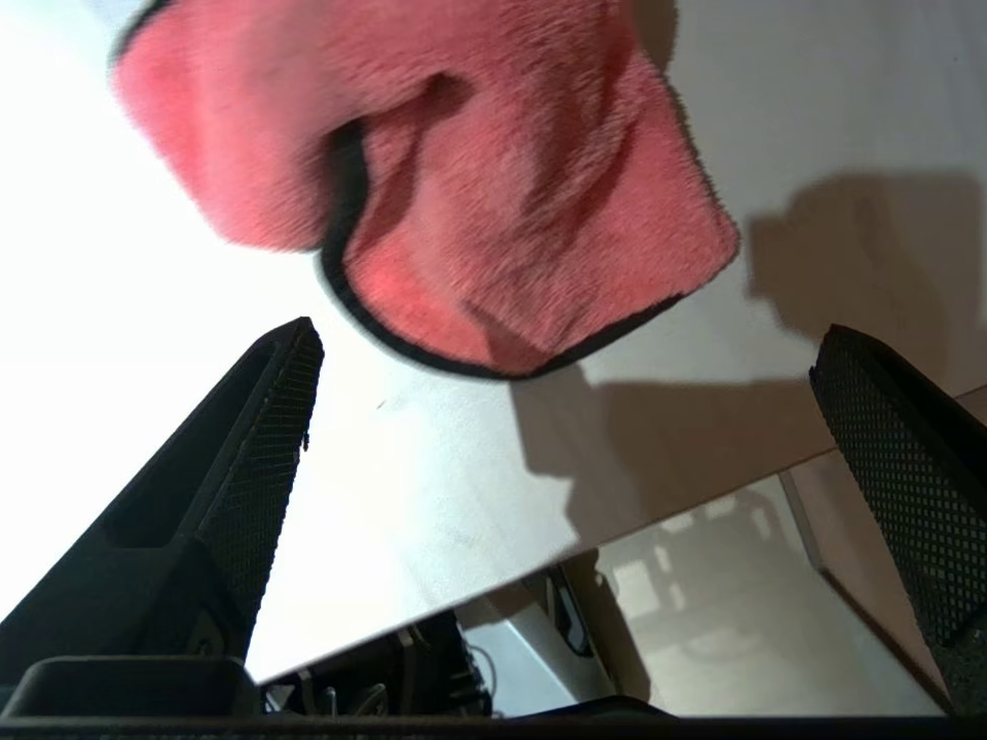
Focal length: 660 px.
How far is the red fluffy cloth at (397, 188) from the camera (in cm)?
21.3
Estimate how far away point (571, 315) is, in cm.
21.5
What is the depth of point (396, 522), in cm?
24.1
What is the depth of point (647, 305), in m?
0.22
